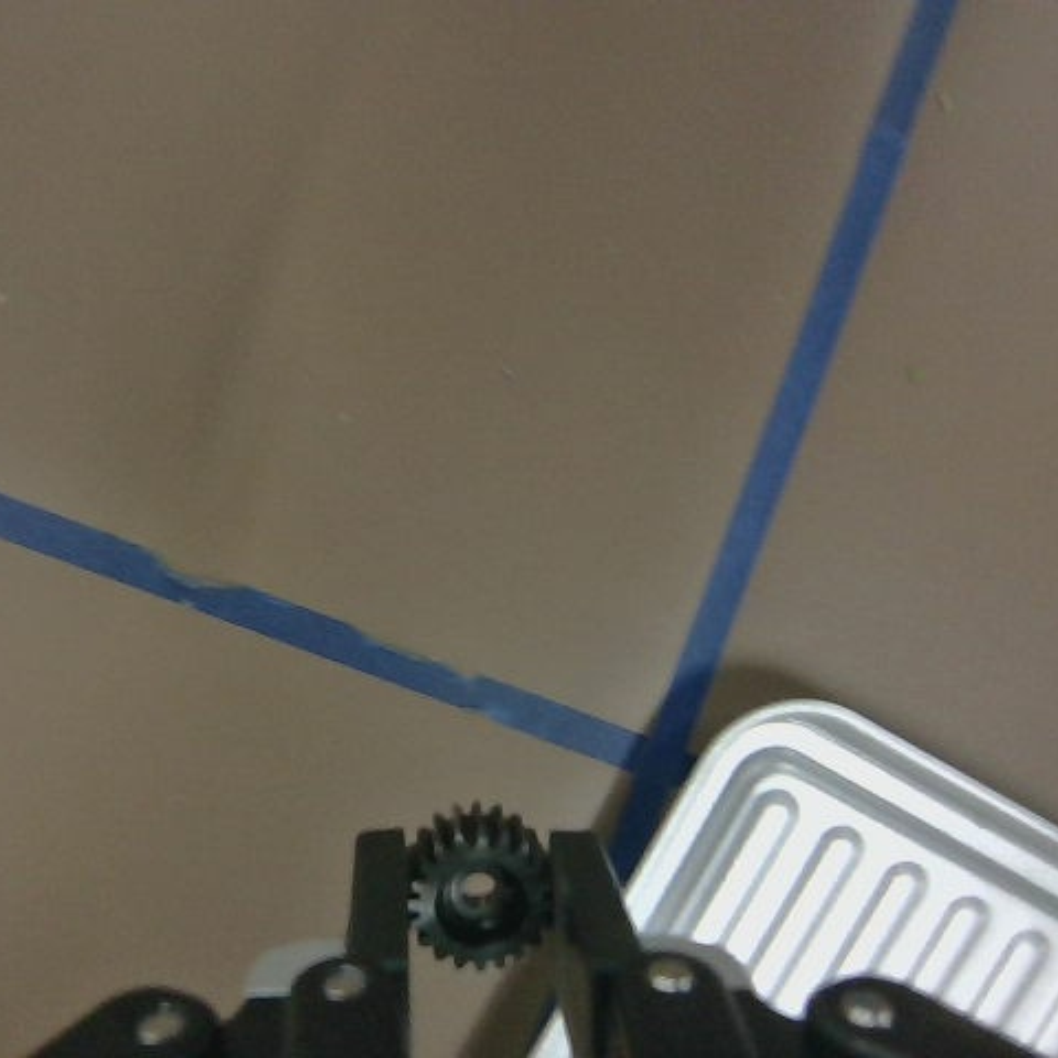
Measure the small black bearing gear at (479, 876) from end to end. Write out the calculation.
Real size ≈ 2.4 cm
Opposite edges: (479, 805), (479, 966)
Apparent size = 966 − 805 = 161 px
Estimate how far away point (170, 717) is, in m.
0.250
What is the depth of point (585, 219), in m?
0.246
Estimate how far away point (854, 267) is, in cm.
25.2
